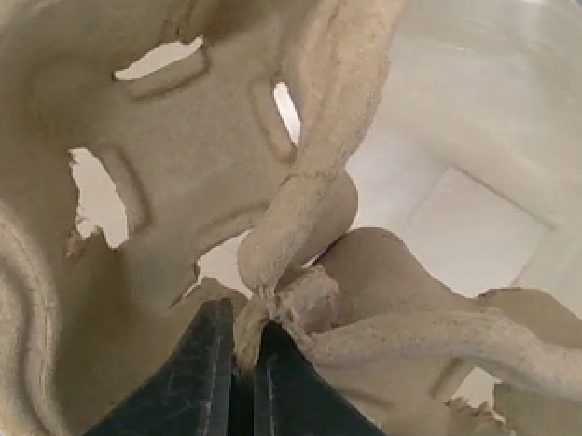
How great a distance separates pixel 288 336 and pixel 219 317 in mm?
16

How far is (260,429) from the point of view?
3.36 inches

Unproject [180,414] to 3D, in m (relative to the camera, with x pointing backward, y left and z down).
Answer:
(-0.088, 0.014, 0.024)

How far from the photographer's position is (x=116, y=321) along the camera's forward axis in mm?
152

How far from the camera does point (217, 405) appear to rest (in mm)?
92

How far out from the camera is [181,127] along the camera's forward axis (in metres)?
0.150

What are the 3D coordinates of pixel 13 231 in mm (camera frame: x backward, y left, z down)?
(-114, 44, 2)

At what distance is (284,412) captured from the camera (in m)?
0.089

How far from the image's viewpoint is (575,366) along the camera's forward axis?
148 millimetres

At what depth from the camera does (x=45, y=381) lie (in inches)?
4.88

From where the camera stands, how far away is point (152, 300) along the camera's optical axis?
0.520 feet

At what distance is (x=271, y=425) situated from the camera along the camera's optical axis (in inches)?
3.35

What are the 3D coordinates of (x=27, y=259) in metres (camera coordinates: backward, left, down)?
(-0.116, 0.043, 0.007)
